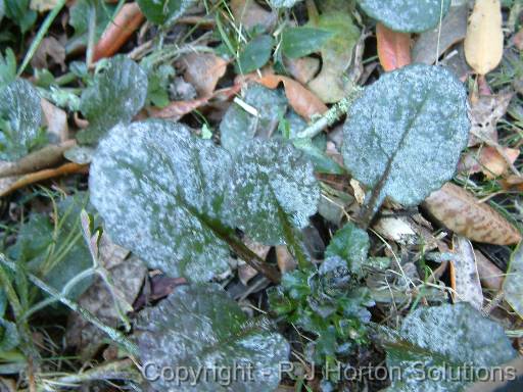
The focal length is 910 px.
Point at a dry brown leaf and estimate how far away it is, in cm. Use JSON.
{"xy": [103, 297], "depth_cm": 35.1}
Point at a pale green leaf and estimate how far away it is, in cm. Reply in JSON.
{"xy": [162, 196], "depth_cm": 31.0}
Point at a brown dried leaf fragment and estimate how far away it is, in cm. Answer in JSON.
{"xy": [465, 274], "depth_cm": 34.7}
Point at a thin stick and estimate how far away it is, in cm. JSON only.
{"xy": [330, 115], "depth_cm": 35.9}
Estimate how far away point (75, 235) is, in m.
0.35
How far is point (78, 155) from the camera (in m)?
0.36
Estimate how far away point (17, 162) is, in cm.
35.9
